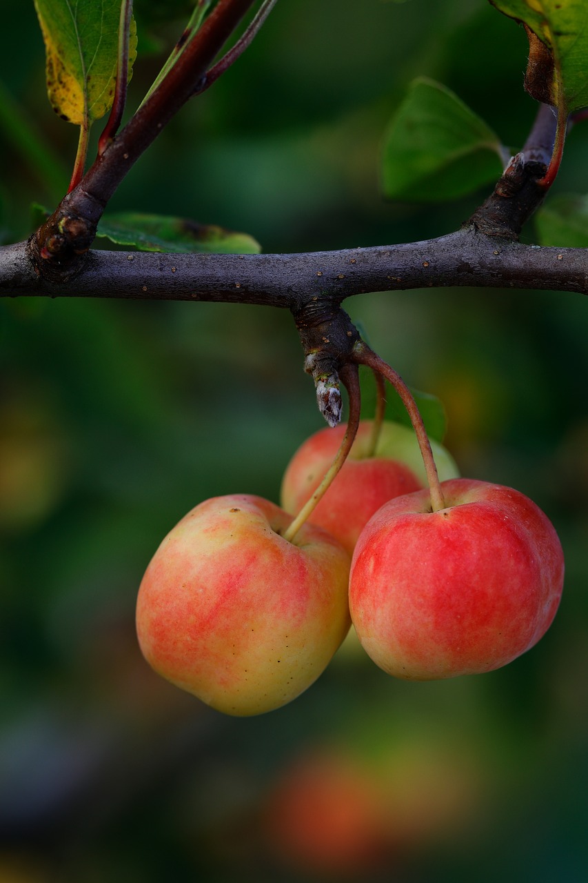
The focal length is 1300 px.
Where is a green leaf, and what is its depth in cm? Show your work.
Location: (173, 235)
Edges: (99, 226), (260, 247)
Span in pixels = sqrt((260 - 99)^2 + (247 - 226)^2) = 162 px
Real span ≈ 2.7 cm
Distance = focal length * real span / span in pixels = 1300 * 2.7 / 162 = 21.7 cm
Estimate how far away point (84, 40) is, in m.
0.18
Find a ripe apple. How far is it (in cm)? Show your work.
Location: (242, 606)
Edges: (169, 680), (319, 528)
Span in pixels = sqrt((319 - 169)^2 + (680 - 528)^2) = 214 px
Real span ≈ 3.1 cm
Distance = focal length * real span / span in pixels = 1300 * 3.1 / 214 = 18.8 cm
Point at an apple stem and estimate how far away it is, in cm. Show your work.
Location: (340, 456)
Edges: (291, 542), (356, 365)
Span in pixels = sqrt((356 - 291)^2 + (542 - 365)^2) = 189 px
Real span ≈ 2.8 cm
Distance = focal length * real span / span in pixels = 1300 * 2.8 / 189 = 19.3 cm
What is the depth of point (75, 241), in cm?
17.7
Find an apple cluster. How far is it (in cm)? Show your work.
Location: (345, 577)
Edges: (137, 612), (557, 541)
Span in pixels = sqrt((557 - 137)^2 + (612 - 541)^2) = 426 px
Real span ≈ 6.1 cm
Distance = focal length * real span / span in pixels = 1300 * 6.1 / 426 = 18.6 cm
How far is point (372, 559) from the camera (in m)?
0.18
